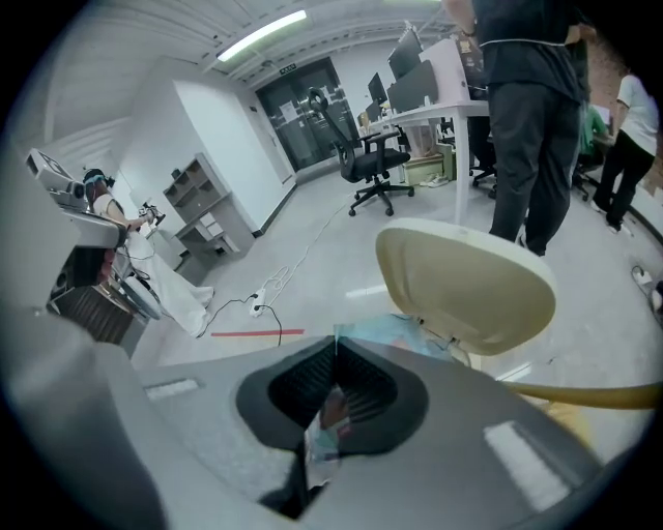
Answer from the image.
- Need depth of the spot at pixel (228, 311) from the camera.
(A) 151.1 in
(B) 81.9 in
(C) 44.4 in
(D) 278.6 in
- (C)
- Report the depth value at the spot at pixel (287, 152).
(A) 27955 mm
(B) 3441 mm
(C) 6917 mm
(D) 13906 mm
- (B)
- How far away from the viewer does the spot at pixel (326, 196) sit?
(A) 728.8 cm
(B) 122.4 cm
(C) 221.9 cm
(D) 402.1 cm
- (C)
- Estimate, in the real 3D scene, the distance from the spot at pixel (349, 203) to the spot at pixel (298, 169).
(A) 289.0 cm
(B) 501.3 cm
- (A)
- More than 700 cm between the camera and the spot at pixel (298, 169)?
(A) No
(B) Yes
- (A)
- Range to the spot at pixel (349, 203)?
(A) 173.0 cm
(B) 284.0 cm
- (A)
